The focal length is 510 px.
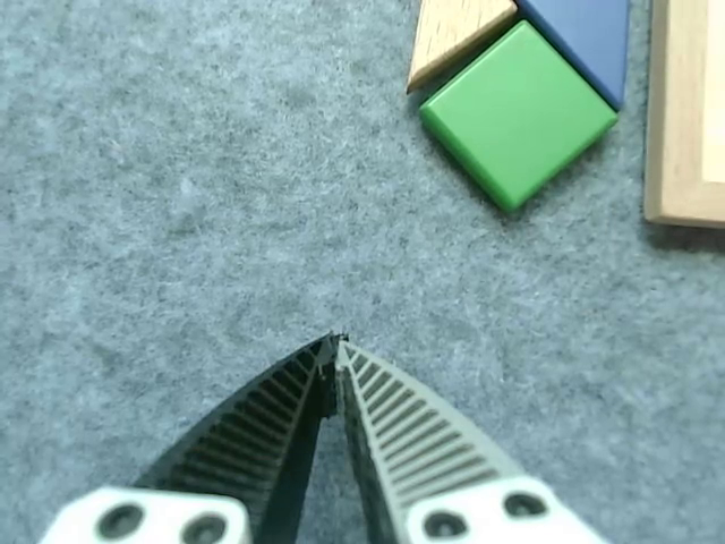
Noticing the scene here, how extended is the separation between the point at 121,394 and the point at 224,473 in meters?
0.065

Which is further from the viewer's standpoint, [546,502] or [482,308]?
[482,308]

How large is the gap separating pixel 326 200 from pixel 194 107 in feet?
0.147

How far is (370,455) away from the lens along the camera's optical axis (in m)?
0.087

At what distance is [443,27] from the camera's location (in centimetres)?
12.9

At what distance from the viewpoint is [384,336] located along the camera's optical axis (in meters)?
0.132

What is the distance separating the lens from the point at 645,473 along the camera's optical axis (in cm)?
12.7

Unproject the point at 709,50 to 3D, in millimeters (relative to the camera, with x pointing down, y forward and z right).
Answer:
(-56, 127, 87)

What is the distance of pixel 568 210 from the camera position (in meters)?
0.133

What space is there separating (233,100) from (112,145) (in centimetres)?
3.5

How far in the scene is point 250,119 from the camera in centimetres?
14.0

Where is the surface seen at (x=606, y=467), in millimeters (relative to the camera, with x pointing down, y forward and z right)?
(48, 127, 61)

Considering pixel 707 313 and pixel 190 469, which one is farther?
pixel 707 313

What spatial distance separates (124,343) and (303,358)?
0.052m

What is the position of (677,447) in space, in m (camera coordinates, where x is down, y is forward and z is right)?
(0.043, 0.127, 0.078)

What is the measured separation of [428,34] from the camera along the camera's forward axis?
5.10 inches

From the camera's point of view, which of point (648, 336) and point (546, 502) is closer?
point (546, 502)

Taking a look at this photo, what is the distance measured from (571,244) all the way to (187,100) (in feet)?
0.360

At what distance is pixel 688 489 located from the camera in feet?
0.413

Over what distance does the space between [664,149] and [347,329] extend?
0.089 metres

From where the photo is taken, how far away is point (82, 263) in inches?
5.46
